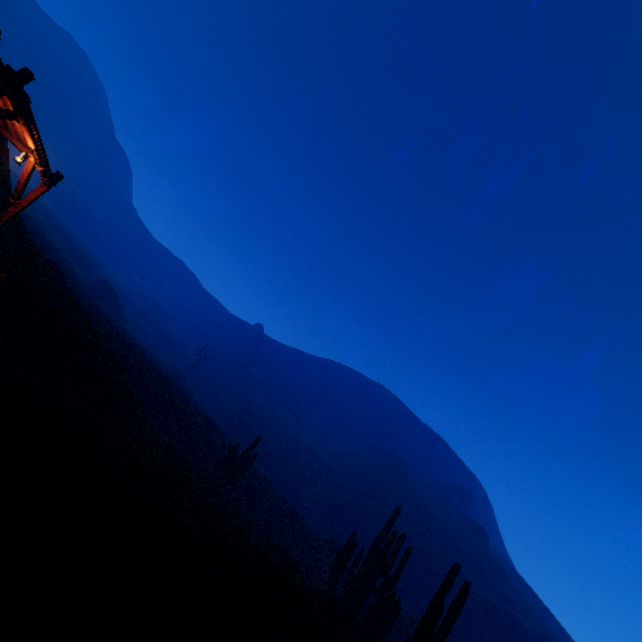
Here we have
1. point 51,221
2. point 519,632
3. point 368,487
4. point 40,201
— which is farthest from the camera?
point 40,201

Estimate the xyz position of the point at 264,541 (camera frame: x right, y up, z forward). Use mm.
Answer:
(-3297, -12616, 23679)

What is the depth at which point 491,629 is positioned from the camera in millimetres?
42423

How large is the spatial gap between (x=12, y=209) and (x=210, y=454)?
22.8 metres

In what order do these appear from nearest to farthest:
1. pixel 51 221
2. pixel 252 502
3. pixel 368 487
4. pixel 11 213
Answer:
pixel 11 213 < pixel 252 502 < pixel 368 487 < pixel 51 221

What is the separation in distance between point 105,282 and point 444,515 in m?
59.4

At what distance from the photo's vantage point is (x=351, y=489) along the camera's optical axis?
58.0 metres

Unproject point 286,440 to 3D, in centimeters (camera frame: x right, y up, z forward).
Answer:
(-527, -1779, 6179)

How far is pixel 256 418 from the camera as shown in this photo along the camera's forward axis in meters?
62.4

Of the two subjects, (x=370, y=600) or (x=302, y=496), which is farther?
(x=302, y=496)

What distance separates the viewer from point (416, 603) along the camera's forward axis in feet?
142

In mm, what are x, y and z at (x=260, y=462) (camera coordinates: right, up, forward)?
(-7753, -17889, 52150)

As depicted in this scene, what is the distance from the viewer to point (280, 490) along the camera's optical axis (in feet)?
165

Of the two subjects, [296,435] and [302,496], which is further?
[296,435]

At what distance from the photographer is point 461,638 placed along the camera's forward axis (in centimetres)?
4093

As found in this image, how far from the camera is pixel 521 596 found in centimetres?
5623

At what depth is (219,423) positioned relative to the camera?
183 feet

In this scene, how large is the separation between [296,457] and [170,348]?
31.0 m

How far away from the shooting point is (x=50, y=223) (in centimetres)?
6486

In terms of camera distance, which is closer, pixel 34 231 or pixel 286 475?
pixel 34 231

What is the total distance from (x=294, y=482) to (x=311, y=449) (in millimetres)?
13132

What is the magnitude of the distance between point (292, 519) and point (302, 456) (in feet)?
88.5

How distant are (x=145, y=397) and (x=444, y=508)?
54.7m
